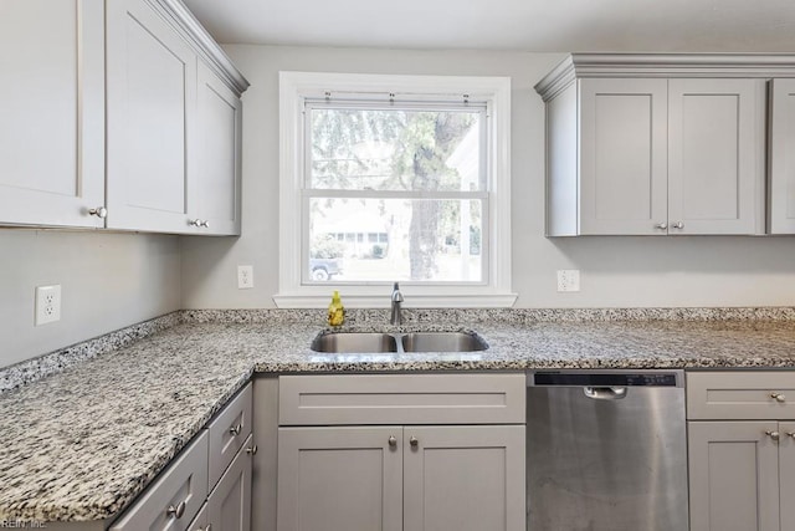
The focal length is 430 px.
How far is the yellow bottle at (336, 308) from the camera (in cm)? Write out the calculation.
Opposite edges: (337, 290), (334, 327)
True size ≈ 17.9 cm
Apparent size = sqrt((337 - 334)^2 + (327 - 290)^2) = 37 px
Distance = focal length * true size / apparent size = 430 * 17.9 / 37 = 208.0 cm
